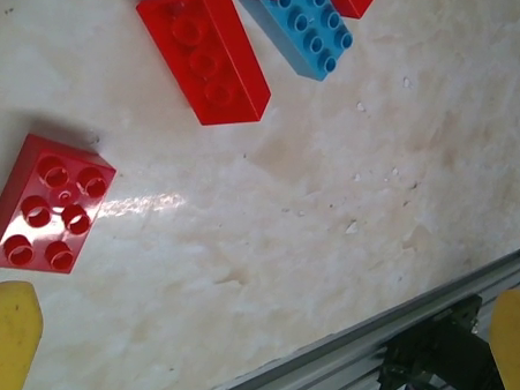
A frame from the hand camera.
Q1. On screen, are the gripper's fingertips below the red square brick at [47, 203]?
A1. Yes.

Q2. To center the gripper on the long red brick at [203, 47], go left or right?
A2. The long red brick at [203, 47]? left.

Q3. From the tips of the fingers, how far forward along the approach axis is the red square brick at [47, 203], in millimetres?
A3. About 73 millimetres, forward only.

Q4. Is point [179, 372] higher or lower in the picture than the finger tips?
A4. In the picture, point [179, 372] appears lower than the finger tips.

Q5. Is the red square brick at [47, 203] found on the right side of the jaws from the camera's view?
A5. No.

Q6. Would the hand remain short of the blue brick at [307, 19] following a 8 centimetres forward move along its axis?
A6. Yes.

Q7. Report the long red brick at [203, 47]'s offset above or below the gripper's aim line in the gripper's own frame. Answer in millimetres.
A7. The TCP, moving up or down in the tool frame to center on the long red brick at [203, 47], needs to go 25 millimetres up.

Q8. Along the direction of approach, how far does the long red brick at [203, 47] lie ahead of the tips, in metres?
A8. Something like 0.117 metres.

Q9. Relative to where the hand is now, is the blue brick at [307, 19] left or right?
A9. That's right.

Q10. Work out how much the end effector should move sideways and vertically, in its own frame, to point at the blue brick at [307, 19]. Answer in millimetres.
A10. The in-plane displacement from the gripper axis to the blue brick at [307, 19] amounts to 20 millimetres to the right and 30 millimetres up.

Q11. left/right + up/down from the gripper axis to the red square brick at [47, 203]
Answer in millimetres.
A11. Move the gripper 82 millimetres to the left and 23 millimetres down.

